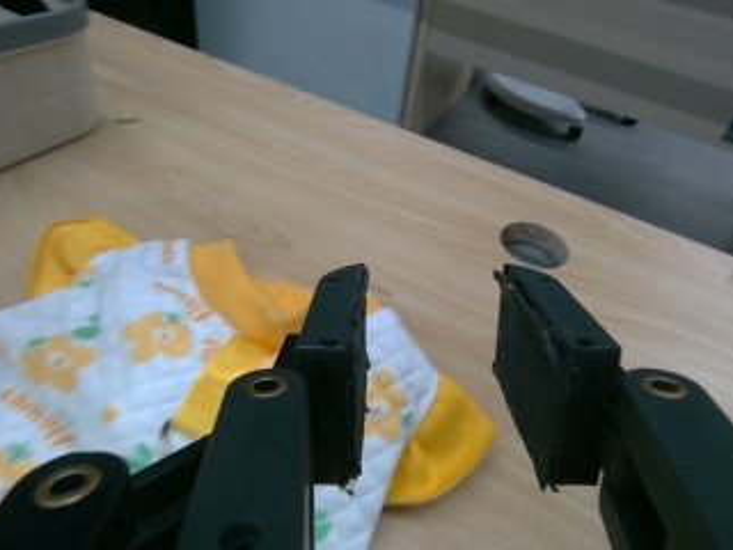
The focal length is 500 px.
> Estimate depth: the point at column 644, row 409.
About 6.0 cm.
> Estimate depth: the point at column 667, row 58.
About 106.1 cm.
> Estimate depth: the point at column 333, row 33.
About 139.3 cm.
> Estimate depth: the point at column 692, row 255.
About 35.6 cm.
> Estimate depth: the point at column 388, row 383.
About 21.4 cm.
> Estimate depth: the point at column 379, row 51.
About 135.9 cm.
